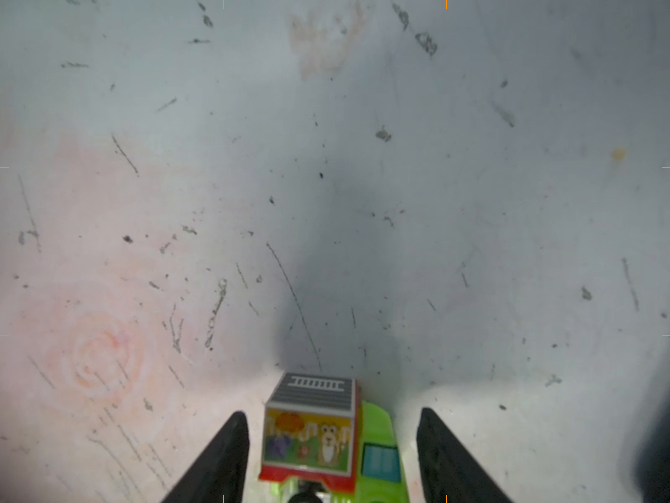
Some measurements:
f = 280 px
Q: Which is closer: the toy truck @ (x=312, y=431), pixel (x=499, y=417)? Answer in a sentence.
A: Between the toy truck @ (x=312, y=431) and pixel (x=499, y=417), the one that comes first in depth is the toy truck @ (x=312, y=431).
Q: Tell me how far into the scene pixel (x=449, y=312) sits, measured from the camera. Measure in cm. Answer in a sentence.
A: Along the camera's viewing axis, pixel (x=449, y=312) is 10.8 cm out.
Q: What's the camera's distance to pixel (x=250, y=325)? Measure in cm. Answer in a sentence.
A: From the lens, pixel (x=250, y=325) is about 11.3 cm away.
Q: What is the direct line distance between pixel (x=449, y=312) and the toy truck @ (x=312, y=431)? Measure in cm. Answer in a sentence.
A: Measured in 3D, the distance from pixel (x=449, y=312) to the toy truck @ (x=312, y=431) is 6.3 cm.
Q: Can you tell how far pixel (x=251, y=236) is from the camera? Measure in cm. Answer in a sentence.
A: The estimated depth of pixel (x=251, y=236) from the camera is 11.1 cm.
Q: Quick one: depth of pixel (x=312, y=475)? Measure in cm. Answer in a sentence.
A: The camera's distance to pixel (x=312, y=475) comes out to 8.5 cm.
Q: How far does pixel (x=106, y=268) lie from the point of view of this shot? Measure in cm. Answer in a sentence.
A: Along the camera's viewing axis, pixel (x=106, y=268) is 11.5 cm out.
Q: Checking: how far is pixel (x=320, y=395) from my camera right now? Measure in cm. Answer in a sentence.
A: Pixel (x=320, y=395) lies at roughly 9.5 cm from the camera.
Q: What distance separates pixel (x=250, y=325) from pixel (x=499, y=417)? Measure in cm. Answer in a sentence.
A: The segment joining pixel (x=250, y=325) and pixel (x=499, y=417) has a length of 10.3 cm.
